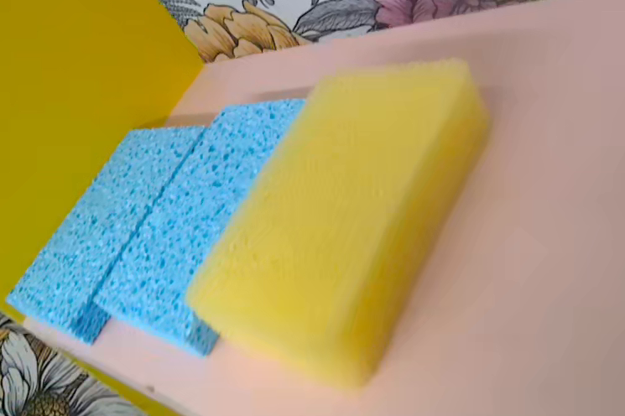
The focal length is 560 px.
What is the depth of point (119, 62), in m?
0.346
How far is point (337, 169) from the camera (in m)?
0.198
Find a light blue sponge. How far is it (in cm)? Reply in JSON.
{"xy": [141, 292], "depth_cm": 24.4}
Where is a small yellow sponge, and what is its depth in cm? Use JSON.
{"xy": [304, 282], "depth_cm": 17.5}
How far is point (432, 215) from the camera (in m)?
0.185
